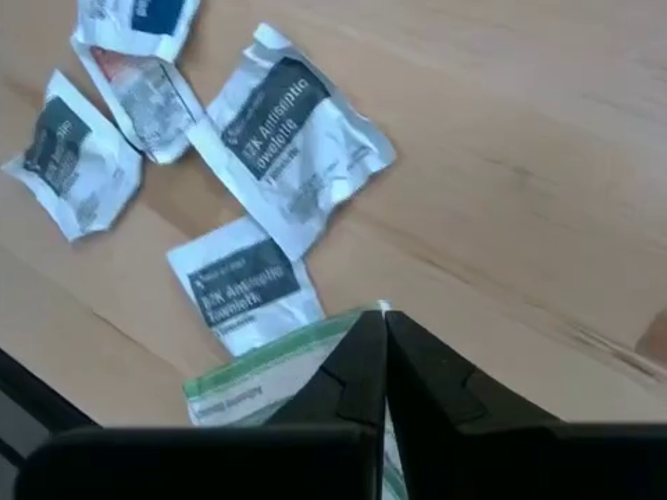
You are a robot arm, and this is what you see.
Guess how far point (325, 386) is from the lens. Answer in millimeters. about 68 mm
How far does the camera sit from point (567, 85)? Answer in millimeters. about 108 mm
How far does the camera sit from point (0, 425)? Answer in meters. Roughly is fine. about 0.23 m
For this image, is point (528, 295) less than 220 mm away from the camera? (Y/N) Y
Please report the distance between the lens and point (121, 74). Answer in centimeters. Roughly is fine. about 16 cm
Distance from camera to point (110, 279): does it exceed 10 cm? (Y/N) Y
